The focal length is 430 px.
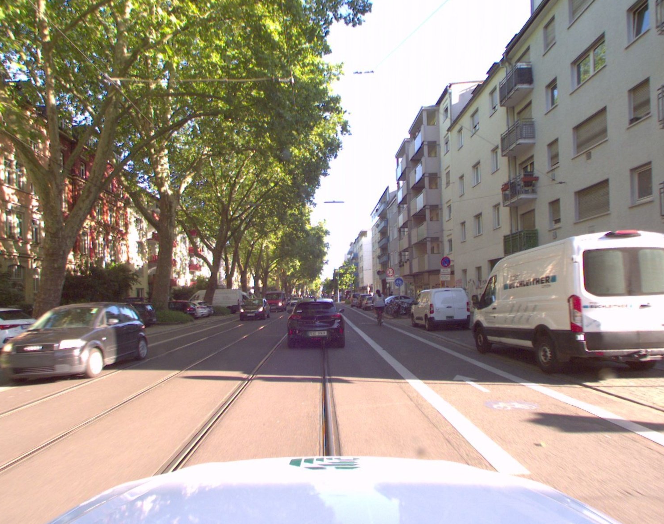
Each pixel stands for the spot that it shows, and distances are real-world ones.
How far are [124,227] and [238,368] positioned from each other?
43.8 m

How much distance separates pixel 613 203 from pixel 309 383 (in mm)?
14385

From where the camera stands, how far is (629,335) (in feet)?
24.1

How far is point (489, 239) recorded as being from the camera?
27416 millimetres

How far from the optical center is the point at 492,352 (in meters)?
11.1

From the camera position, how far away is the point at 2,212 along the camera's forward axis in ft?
91.8

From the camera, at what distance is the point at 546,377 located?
7819mm

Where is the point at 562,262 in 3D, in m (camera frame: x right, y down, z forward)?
(4.10, 0.04, 7.85)

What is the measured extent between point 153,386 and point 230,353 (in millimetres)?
4026

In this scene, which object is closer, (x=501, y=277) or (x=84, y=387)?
(x=84, y=387)

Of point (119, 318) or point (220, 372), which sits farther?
point (119, 318)

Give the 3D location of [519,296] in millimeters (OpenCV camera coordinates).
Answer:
(4029, 773, 9418)

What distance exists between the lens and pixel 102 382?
7.87 metres

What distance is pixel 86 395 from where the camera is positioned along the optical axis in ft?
22.2

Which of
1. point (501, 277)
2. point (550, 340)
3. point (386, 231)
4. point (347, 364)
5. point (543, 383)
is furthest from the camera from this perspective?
point (386, 231)

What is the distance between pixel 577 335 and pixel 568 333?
214 millimetres

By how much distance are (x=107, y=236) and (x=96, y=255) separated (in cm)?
272

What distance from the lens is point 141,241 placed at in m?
51.4

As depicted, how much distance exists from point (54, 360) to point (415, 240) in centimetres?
3658

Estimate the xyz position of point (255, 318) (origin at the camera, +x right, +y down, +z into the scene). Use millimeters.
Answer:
(-5261, 3892, 29309)

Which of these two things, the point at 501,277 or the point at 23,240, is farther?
the point at 23,240

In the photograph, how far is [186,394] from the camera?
22.0ft

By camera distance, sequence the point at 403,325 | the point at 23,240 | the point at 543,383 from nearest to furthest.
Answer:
1. the point at 543,383
2. the point at 403,325
3. the point at 23,240
